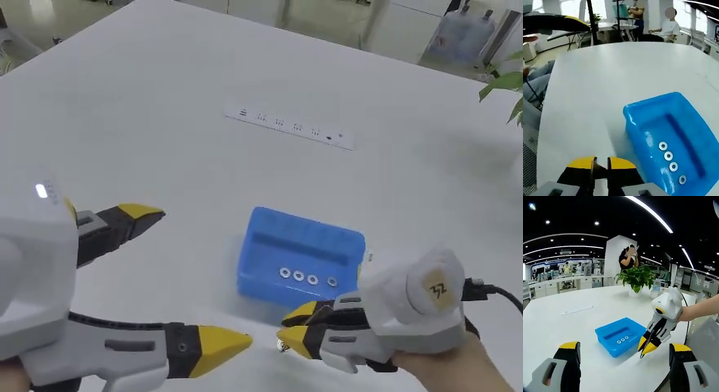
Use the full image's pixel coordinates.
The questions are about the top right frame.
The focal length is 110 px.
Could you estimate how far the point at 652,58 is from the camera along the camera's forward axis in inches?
17.83

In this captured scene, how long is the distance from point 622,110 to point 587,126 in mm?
77

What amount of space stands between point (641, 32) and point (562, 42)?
2.949 m

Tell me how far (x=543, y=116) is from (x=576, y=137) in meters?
0.101

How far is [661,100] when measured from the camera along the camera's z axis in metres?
0.188

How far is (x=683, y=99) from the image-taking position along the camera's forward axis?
183 millimetres

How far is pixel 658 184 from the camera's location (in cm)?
9.5

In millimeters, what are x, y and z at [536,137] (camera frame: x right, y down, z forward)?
(-172, 83, 175)

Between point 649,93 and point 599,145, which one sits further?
point 649,93

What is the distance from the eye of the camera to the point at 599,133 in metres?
0.186

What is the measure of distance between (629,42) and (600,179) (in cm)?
70.4

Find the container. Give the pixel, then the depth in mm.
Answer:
[695,126], 160 mm

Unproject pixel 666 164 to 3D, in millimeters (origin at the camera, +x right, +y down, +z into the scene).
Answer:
(77, 101, 145)

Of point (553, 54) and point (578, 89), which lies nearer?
point (578, 89)

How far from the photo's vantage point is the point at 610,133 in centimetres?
18.7

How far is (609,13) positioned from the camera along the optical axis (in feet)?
10.771

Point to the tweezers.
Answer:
(598, 170)

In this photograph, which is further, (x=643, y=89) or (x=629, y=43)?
(x=629, y=43)

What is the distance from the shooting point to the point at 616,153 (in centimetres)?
16.0
